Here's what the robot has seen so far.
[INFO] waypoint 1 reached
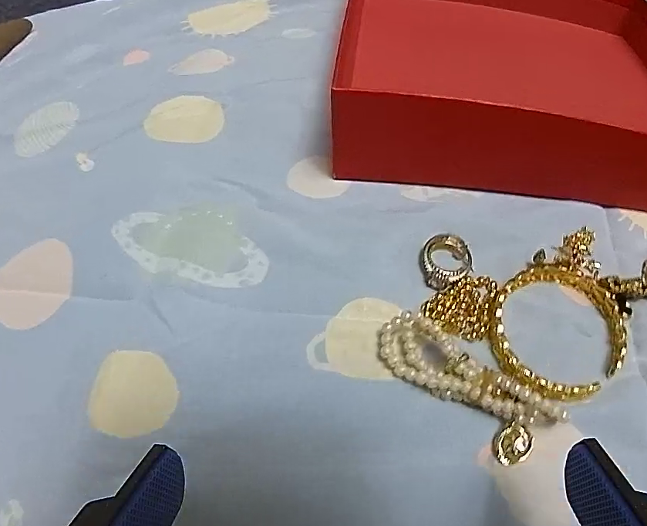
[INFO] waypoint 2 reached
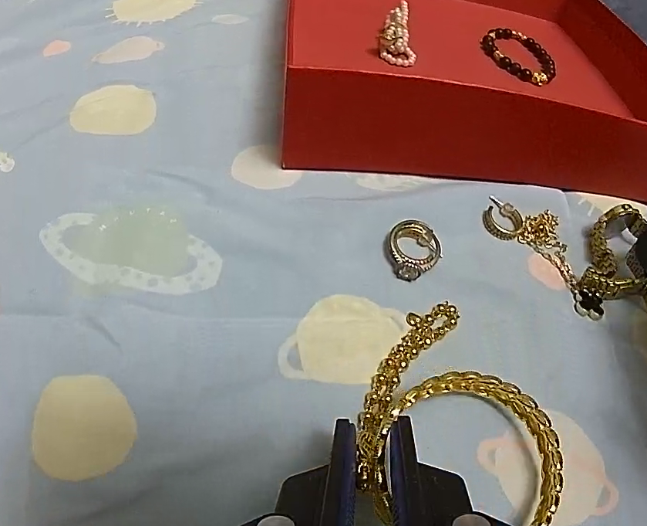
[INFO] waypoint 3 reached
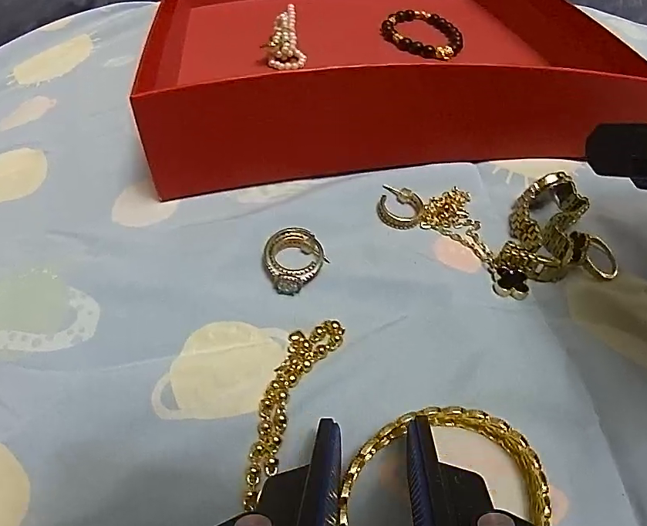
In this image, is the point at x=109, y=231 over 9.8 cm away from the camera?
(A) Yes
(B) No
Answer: A
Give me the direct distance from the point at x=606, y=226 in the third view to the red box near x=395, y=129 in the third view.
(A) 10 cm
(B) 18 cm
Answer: A
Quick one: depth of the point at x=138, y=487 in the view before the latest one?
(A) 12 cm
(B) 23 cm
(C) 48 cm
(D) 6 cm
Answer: A
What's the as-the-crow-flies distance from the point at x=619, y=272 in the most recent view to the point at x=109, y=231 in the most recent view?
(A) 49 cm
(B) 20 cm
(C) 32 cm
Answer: B
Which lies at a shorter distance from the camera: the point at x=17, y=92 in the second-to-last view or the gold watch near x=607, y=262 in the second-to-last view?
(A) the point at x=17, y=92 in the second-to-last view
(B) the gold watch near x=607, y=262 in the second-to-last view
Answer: B
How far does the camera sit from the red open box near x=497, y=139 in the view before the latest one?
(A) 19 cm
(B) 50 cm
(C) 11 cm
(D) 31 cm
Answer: A
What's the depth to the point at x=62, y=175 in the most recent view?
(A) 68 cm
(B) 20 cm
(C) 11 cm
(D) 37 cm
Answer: B
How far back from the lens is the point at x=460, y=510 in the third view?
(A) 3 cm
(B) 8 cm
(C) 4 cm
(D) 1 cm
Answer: B
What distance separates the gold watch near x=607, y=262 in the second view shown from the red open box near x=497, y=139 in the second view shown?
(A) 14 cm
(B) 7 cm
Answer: B
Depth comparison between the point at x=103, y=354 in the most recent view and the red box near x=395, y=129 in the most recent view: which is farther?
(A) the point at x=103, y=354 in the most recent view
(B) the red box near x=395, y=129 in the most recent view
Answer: B
